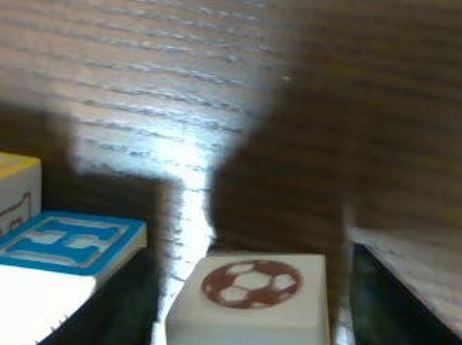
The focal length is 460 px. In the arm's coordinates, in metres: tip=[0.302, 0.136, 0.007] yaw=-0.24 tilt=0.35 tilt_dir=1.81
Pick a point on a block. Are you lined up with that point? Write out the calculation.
Block: at (246, 318)
Spot straight below the gripper: (243, 286)
Gap right in the image ~ 0.003 m
Gap up in the image ~ 0.003 m
Image right, in the arm's axes = (cos(yaw), sin(yaw)) = (cos(-0.24), sin(-0.24)) = (0.971, -0.238)
Image up, in the arm's axes = (-sin(yaw), cos(yaw)) = (0.238, 0.971)
Move = gap right * image right + gap up * image up = 0.003 * (0.971, -0.238) + 0.003 * (0.238, 0.971) = (0.004, 0.002) m
New position = tip + move = (0.302, 0.136) + (0.004, 0.002) = (0.306, 0.138) m
Length of the move = sqrt(0.004**2 + 0.002**2) = 0.004 m
Lined up (within 0.02 m)? 0.004 < 0.02, so yes
